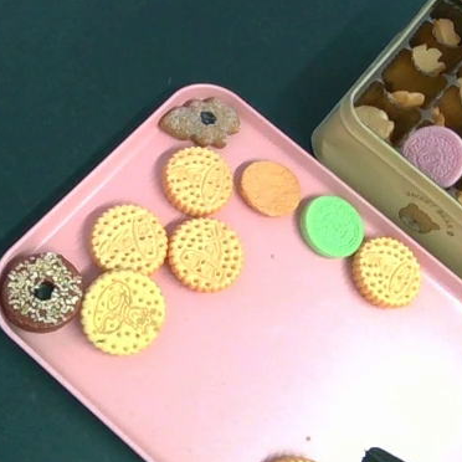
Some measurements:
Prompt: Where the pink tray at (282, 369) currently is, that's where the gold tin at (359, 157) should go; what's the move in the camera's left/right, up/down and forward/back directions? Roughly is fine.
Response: 6 cm left, then 13 cm down, then 4 cm back.

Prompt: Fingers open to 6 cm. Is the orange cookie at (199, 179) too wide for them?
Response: No.

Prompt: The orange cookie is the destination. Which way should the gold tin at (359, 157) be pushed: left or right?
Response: Left.

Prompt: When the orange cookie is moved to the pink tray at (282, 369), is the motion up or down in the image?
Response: Down.

